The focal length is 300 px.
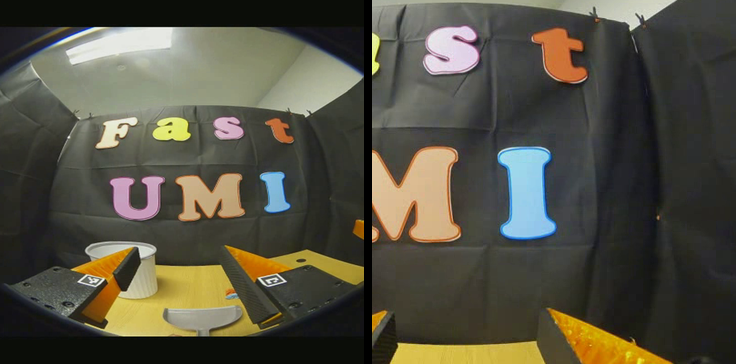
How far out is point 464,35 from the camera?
79.7 centimetres

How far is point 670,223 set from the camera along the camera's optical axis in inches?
32.77

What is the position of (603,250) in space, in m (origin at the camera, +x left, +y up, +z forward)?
(-0.145, -0.206, 0.809)

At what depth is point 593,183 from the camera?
2.720 ft

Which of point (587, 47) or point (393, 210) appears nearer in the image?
point (393, 210)

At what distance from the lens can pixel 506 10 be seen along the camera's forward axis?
856mm

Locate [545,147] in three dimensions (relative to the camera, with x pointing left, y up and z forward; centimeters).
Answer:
(2.0, 10.9, 81.6)

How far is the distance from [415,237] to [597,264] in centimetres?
49.3

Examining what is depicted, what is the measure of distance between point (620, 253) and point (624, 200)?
0.166 metres

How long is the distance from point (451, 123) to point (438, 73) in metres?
0.184

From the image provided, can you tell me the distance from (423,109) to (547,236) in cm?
50.3

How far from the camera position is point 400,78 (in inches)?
28.42

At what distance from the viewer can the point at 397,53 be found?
28.74 inches

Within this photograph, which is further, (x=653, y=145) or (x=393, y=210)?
(x=653, y=145)

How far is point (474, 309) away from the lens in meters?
0.682

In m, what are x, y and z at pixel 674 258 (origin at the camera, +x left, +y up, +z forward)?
(-0.364, -0.231, 0.800)

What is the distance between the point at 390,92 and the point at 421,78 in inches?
3.85

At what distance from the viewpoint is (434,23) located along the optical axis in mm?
781

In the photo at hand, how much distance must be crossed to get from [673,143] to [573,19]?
576 mm

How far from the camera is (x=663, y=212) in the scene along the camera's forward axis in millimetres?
865
